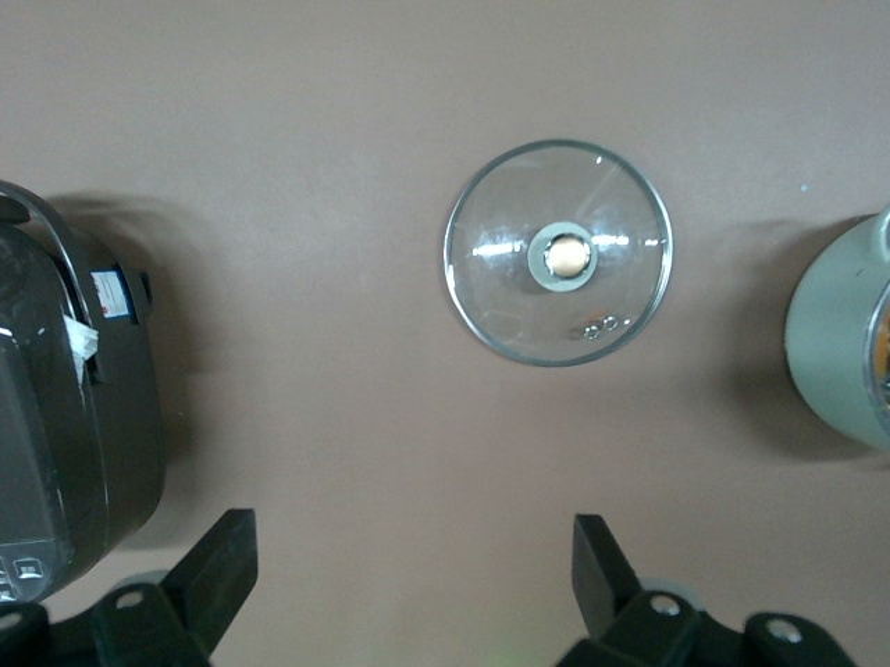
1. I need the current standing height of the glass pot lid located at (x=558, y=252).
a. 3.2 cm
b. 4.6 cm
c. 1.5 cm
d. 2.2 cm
b.
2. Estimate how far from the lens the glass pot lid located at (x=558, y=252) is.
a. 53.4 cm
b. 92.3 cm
a.
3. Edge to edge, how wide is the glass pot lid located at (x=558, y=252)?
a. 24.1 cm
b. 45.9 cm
a.
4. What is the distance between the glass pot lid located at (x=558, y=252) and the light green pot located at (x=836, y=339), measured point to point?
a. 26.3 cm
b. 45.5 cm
a.
